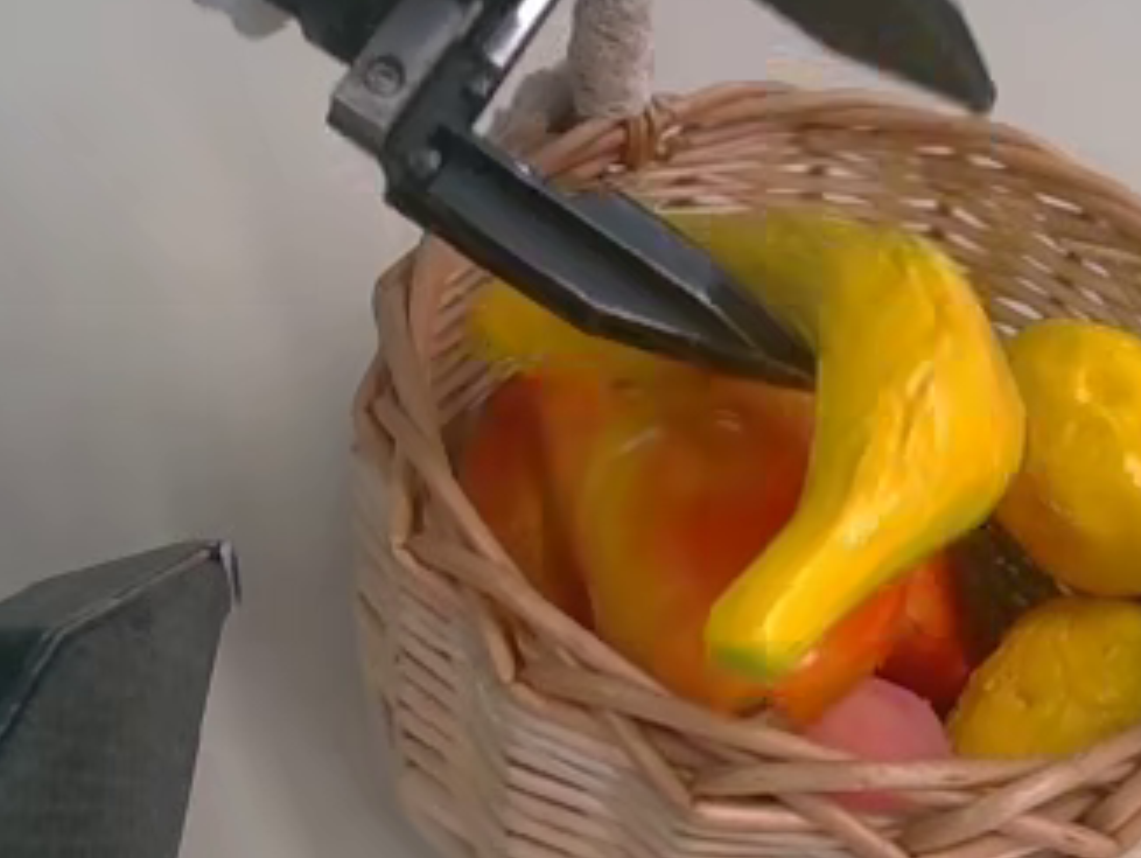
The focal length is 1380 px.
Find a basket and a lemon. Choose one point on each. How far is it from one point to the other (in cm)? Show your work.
Basket: at (666, 842), depth ≈ 21.5 cm
Lemon: at (1132, 471), depth ≈ 26.8 cm
Offset in the image plane ≈ 10.9 cm
Depth offset = 26.8 - 21.5 = 5.3 cm
Distance = √(offset in the image plane² + depth offset²) = √(10.9² + 5.3²) = 12.1 cm
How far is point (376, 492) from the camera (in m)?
0.251
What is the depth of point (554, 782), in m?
0.228
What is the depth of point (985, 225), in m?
0.342
